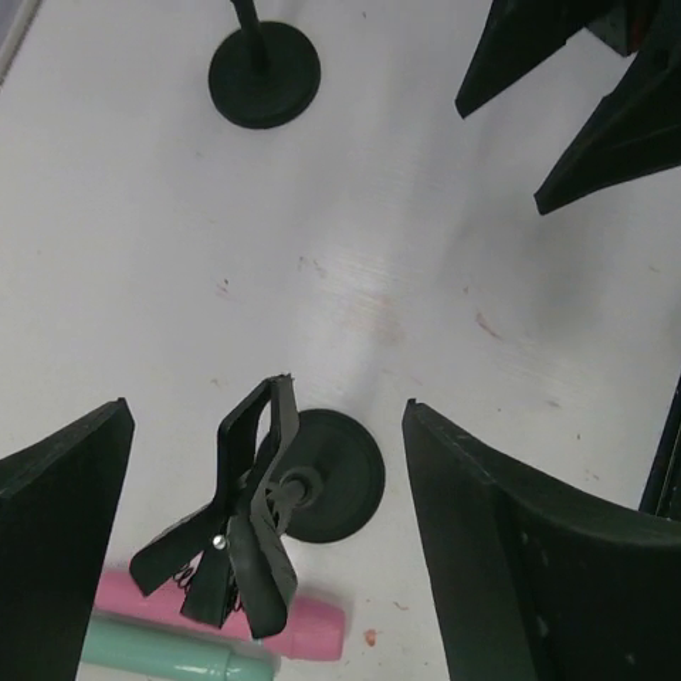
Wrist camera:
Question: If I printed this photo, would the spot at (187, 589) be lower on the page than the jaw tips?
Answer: yes

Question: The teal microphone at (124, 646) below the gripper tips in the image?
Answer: yes

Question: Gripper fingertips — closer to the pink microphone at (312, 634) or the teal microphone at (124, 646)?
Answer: the pink microphone

